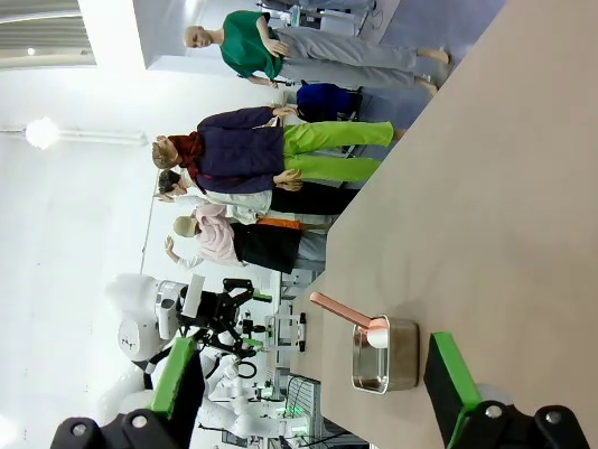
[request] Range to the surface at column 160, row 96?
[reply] Along the camera's viewing axis, the surface at column 160, row 96 is 4.40 m out.
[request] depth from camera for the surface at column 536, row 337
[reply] The distance between the lens and the surface at column 536, row 337 is 0.34 m.
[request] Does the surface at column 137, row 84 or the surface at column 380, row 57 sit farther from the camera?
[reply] Depth comparison of the surface at column 137, row 84 and the surface at column 380, row 57: the farther is the surface at column 137, row 84.
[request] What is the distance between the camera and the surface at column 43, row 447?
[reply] The surface at column 43, row 447 appears at a camera distance of 3.60 m.
